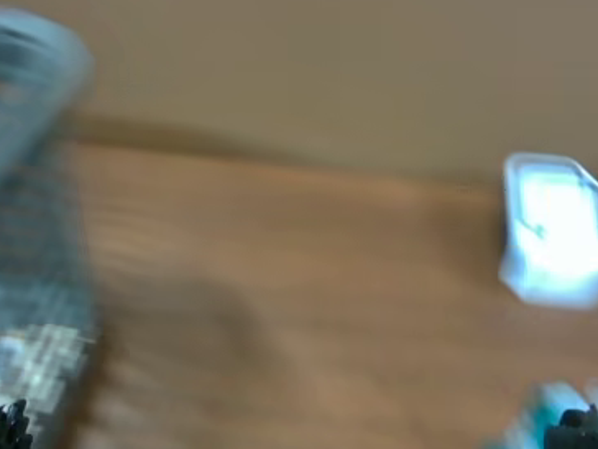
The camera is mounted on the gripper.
Query: For my depth test, please say which of the spot at (76, 185) and the spot at (332, 337) is the farther object.
Result: I think the spot at (76, 185).
Query: How far apart are the spot at (416, 370) and the spot at (326, 298) in real space, point to point (m)?
Result: I get 0.113 meters.
Query: Please tell me the depth of the spot at (378, 290) as seen from the camera. I need it in m.
Result: About 0.547 meters from the camera.
Query: dist the spot at (378, 290) to the spot at (569, 347) (m)?
Result: Roughly 0.190 meters.
Query: Give me the range from the camera to the spot at (416, 370). I need it in m.
Result: It's about 0.486 meters away.
Query: Determine whether the spot at (569, 347) or the spot at (219, 236) is closer to the camera.
Result: I'd say the spot at (569, 347).
Query: So how far away from us is the spot at (326, 298) in this picture (m)?
Result: That's 0.537 meters.
